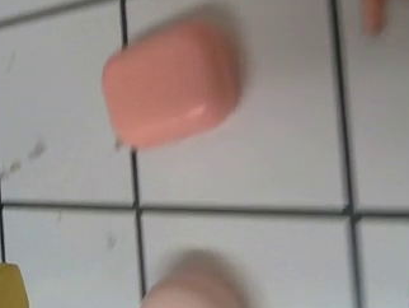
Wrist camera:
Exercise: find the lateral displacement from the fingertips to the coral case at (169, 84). Looks like 2.4 centimetres to the left.
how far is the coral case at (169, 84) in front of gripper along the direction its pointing 11.5 centimetres ahead.
